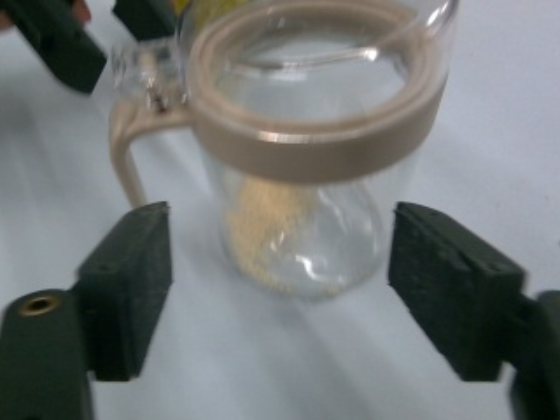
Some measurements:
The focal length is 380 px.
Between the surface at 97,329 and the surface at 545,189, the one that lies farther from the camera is the surface at 545,189.
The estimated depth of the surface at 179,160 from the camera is 0.224 meters.
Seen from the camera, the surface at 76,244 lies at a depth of 0.190 meters.
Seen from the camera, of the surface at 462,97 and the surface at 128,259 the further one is the surface at 462,97.
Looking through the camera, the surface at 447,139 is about 0.221 meters away.
